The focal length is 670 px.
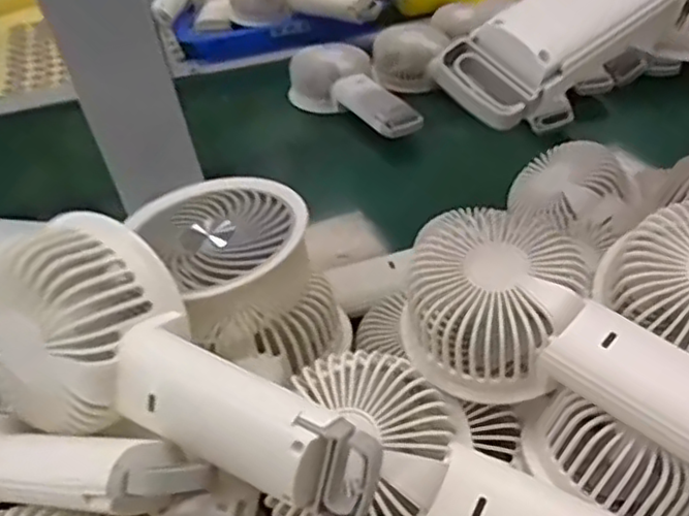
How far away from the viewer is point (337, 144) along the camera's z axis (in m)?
0.650

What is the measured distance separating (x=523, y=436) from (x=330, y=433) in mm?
106

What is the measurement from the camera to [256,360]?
1.068 feet

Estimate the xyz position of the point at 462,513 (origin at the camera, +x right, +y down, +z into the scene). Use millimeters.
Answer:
(45, 98, 244)

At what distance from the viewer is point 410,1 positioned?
822mm

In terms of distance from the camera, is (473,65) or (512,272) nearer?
(473,65)

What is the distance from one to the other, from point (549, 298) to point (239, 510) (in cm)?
15.1

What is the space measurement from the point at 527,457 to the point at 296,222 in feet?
0.495

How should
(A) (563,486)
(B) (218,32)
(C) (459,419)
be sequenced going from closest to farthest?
1. (A) (563,486)
2. (C) (459,419)
3. (B) (218,32)

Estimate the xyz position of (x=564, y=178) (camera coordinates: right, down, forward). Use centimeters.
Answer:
(14.8, -5.3, 43.2)

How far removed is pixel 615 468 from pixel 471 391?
6.8cm

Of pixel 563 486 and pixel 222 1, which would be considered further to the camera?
pixel 222 1

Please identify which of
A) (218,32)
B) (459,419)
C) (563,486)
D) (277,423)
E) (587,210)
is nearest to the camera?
(277,423)

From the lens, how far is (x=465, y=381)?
283 millimetres

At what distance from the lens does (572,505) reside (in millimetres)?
239

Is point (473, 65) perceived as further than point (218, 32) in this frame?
No

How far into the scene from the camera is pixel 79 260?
0.277 metres

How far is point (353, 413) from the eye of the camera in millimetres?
264

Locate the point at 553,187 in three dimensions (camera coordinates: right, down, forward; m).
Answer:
(0.140, -0.047, 0.433)

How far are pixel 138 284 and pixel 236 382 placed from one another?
2.37 inches

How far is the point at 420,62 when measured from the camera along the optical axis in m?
0.699

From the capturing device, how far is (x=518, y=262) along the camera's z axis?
0.283 m

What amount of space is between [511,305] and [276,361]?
12.0 centimetres
